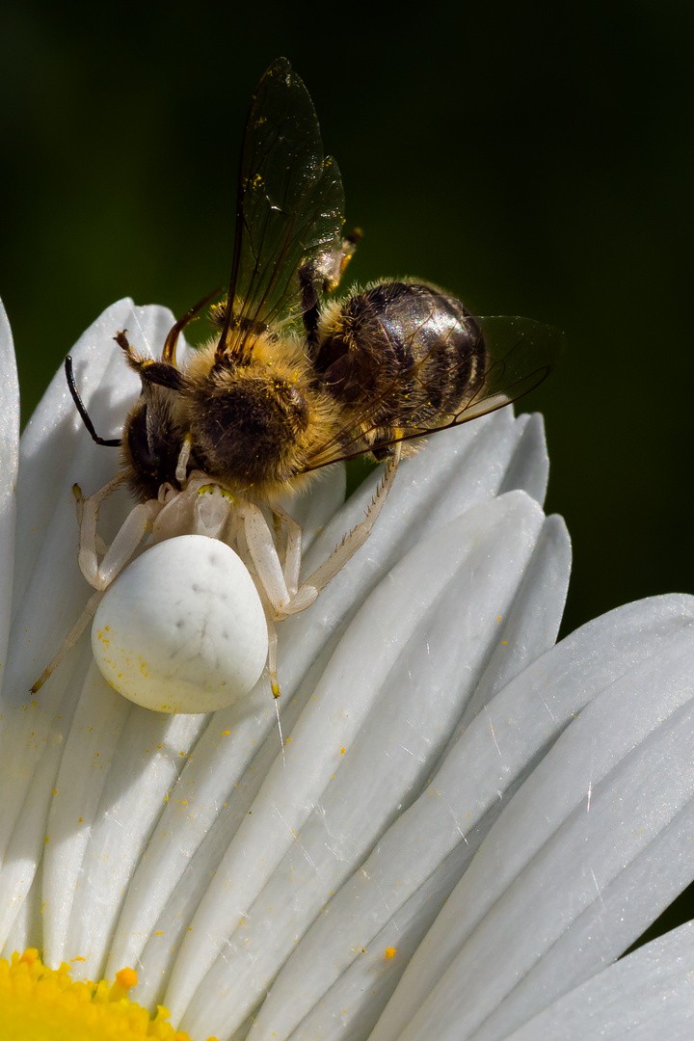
Longest visible extent of the white crab spider at pixel (178, 571) in meters?
0.014
